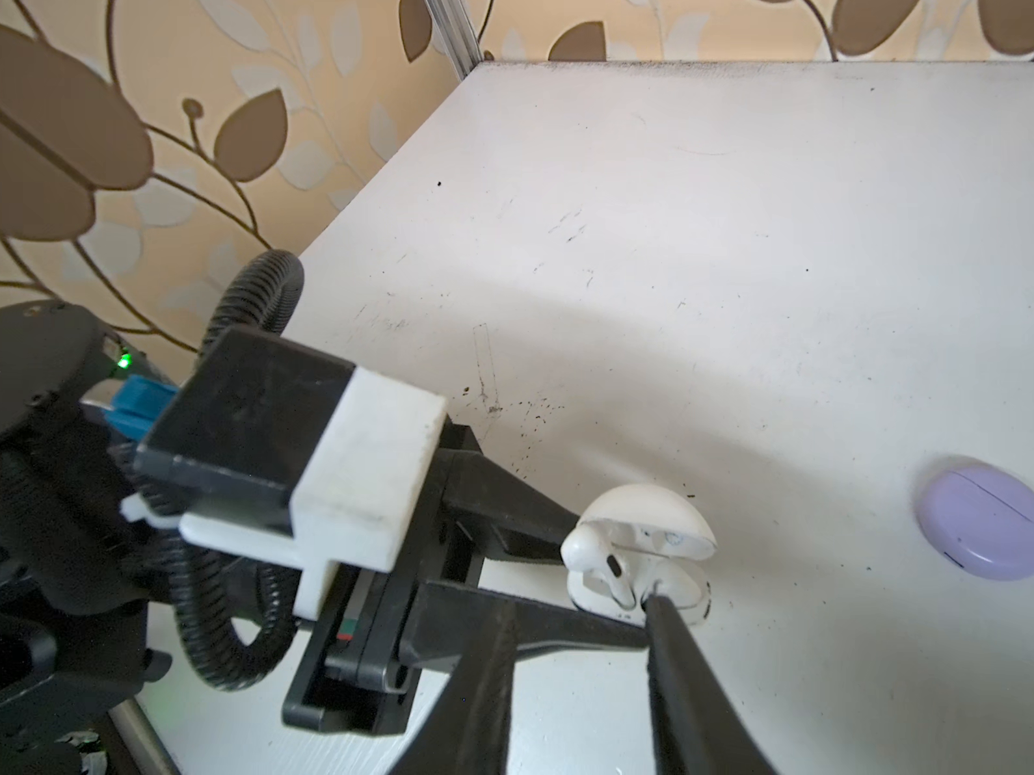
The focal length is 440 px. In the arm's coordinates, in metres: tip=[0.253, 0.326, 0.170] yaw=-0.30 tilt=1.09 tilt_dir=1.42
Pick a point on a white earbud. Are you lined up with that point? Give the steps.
White earbud: pixel (599, 558)
Where the gripper would land, going straight down: (622, 650)
Error right in the picture ≈ -0.004 m
Error up in the picture ≈ 0.023 m
Picture right, in the arm's axes = (cos(yaw), sin(yaw)) = (cos(-0.30), sin(-0.30)) = (0.955, -0.296)
Picture up, in the arm's axes = (-sin(yaw), cos(yaw)) = (0.296, 0.955)
Move = error right × picture right + error up × picture up = -0.004 × (0.955, -0.296) + 0.023 × (0.296, 0.955) = (0.003, 0.023) m
Goal = tip + move = (0.253, 0.326) + (0.003, 0.023) = (0.256, 0.349) m
Distance to move = √(0.003² + 0.023²) = 0.023 m
Lined up (within 0.02 m)? 0.023 ≥ 0.02, so no
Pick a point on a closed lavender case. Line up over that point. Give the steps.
Closed lavender case: pixel (982, 528)
Where the gripper would land, going straight down: (622, 650)
Error right in the picture ≈ 0.156 m
Error up in the picture ≈ 0.050 m
Picture right, in the arm's axes = (cos(yaw), sin(yaw)) = (cos(-0.30), sin(-0.30)) = (0.955, -0.296)
Picture up, in the arm's axes = (-sin(yaw), cos(yaw)) = (0.296, 0.955)
Move = error right × picture right + error up × picture up = 0.156 × (0.955, -0.296) + 0.050 × (0.296, 0.955) = (0.164, 0.002) m
Goal = tip + move = (0.253, 0.326) + (0.164, 0.002) = (0.417, 0.328) m
Distance to move = √(0.164² + 0.002²) = 0.164 m
Lined up to begin with (within 0.02 m)? 0.164 ≥ 0.02, so no
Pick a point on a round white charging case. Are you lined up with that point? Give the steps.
Round white charging case: pixel (676, 518)
Where the gripper would land, going straight down: (622, 650)
Error right in the picture ≈ 0.022 m
Error up in the picture ≈ 0.034 m
Picture right, in the arm's axes = (cos(yaw), sin(yaw)) = (cos(-0.30), sin(-0.30)) = (0.955, -0.296)
Picture up, in the arm's axes = (-sin(yaw), cos(yaw)) = (0.296, 0.955)
Move = error right × picture right + error up × picture up = 0.022 × (0.955, -0.296) + 0.034 × (0.296, 0.955) = (0.031, 0.026) m
Goal = tip + move = (0.253, 0.326) + (0.031, 0.026) = (0.284, 0.352) m
Distance to move = √(0.031² + 0.026²) = 0.040 m
Lined up (within 0.02 m)? 0.040 ≥ 0.02, so no
